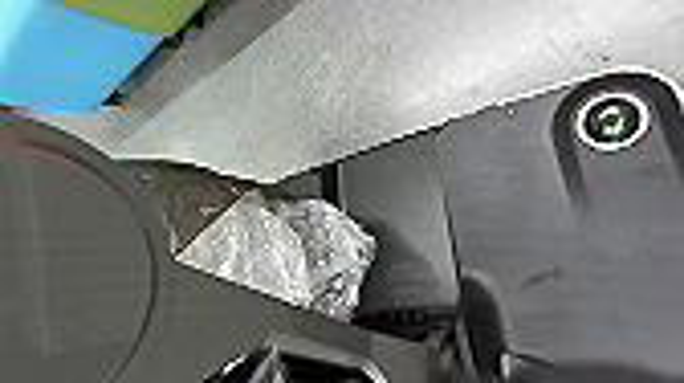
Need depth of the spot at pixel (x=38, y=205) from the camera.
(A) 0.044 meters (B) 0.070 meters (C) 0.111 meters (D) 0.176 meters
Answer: D
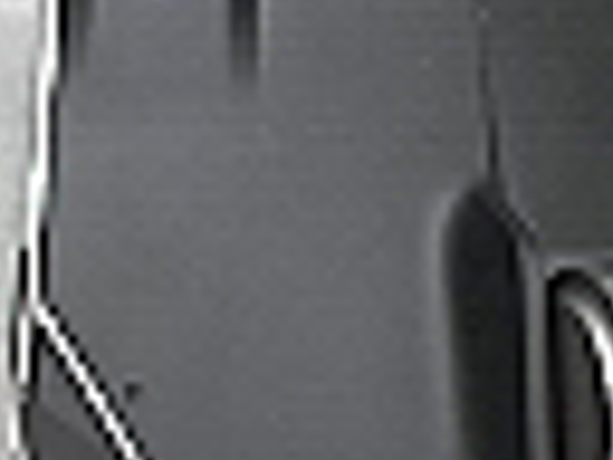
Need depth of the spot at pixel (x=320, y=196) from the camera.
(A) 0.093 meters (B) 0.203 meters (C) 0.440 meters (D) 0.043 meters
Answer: C
